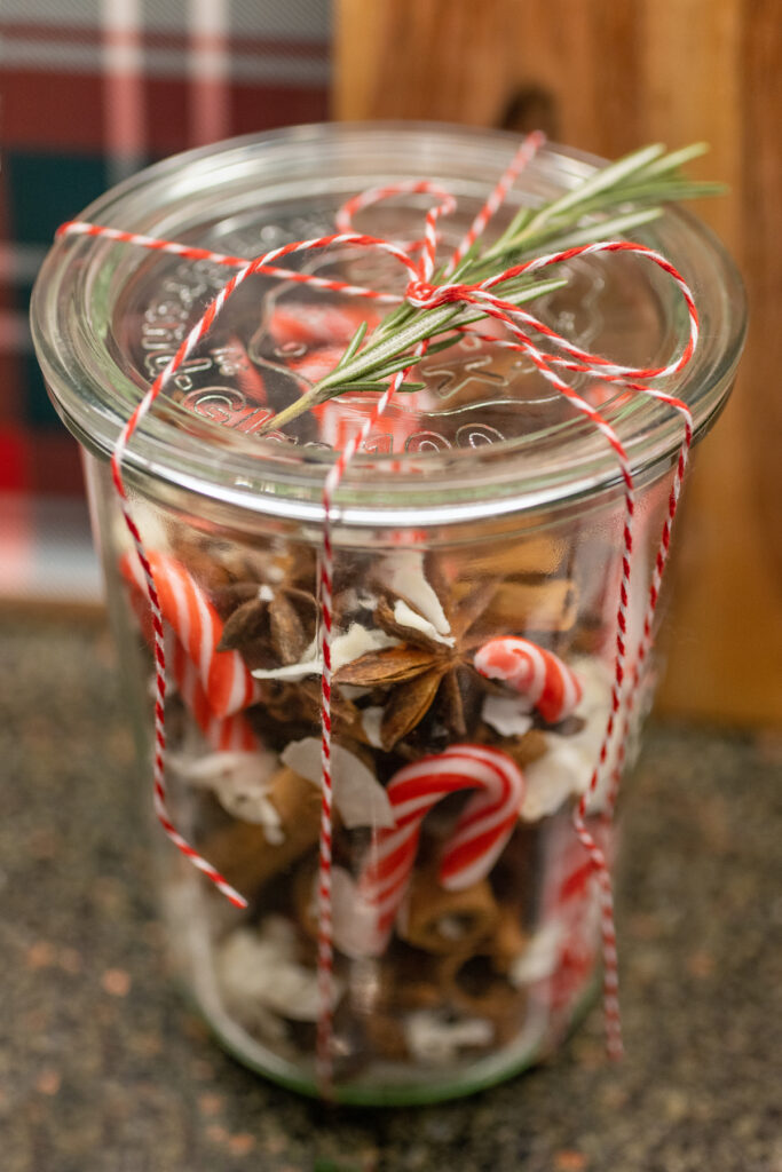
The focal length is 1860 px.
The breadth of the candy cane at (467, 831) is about 2.2 cm.
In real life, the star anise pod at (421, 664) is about 2.9 cm long.
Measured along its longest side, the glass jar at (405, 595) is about 15.8 cm.
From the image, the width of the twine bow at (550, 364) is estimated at 8.7 cm.
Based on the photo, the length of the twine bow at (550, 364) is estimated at 14.3 cm.
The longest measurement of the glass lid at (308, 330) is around 11.5 cm.
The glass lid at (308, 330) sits 31.2 cm from the camera.
